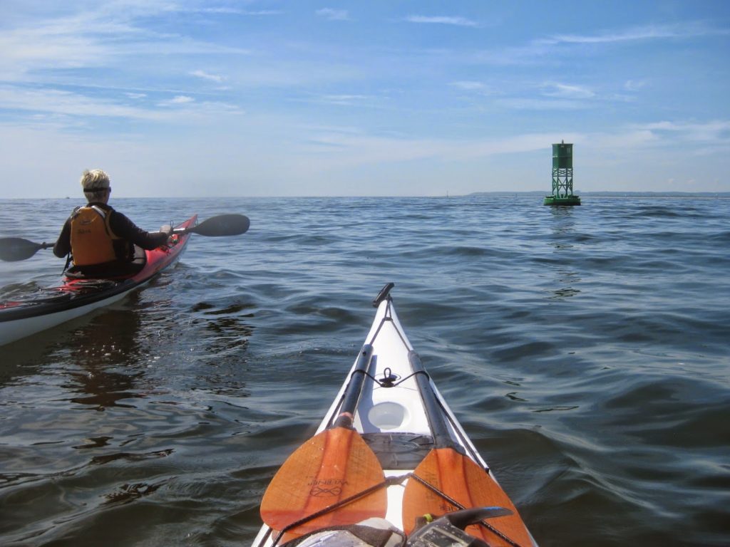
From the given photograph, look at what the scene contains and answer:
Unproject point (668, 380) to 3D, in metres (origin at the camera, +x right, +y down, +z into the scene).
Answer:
(2.42, 0.86, 4.40)

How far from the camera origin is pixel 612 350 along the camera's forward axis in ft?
17.4

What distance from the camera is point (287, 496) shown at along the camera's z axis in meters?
2.08

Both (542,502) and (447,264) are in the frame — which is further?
(447,264)

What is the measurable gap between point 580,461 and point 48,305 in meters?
5.04

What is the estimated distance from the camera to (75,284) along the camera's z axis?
20.1 feet

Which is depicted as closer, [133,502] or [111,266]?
[133,502]

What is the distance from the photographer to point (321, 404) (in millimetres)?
4137

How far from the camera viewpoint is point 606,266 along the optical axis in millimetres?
10438

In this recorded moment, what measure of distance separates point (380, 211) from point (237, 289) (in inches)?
1037

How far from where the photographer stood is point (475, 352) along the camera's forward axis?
215 inches

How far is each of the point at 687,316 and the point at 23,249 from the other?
821 cm

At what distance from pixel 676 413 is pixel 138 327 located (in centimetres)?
526

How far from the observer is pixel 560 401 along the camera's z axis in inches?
165

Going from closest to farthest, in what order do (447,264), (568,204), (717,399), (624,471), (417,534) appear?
(417,534)
(624,471)
(717,399)
(447,264)
(568,204)

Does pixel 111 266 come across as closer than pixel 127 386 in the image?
No

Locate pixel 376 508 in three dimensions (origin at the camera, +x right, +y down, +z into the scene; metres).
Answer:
(0.04, 0.87, 2.03)

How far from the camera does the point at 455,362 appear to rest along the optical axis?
16.8 feet

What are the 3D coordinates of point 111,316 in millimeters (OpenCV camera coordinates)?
(-2995, 510, 6512)

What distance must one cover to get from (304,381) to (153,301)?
11.9ft

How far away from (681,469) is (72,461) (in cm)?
352

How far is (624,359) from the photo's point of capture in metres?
5.04

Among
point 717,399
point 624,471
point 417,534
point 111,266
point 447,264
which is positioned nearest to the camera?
point 417,534
